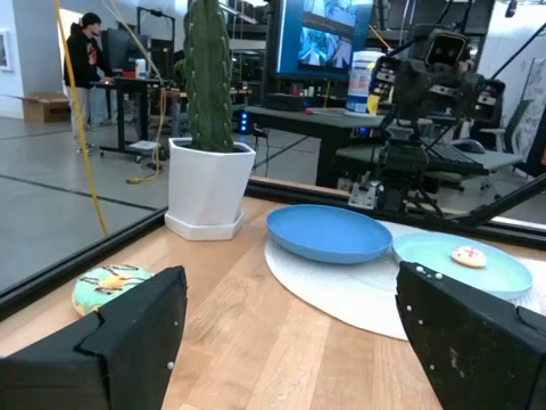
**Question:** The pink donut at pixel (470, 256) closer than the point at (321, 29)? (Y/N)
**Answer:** Y

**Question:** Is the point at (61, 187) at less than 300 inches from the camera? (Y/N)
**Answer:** Y

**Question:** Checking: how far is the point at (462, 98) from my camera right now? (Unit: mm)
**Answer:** approximately 525 millimeters

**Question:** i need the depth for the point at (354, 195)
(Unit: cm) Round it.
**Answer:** approximately 80 centimeters

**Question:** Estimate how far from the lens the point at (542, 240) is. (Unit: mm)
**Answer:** approximately 683 millimeters

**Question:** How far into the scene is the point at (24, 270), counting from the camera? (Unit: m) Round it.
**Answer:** approximately 1.87 meters

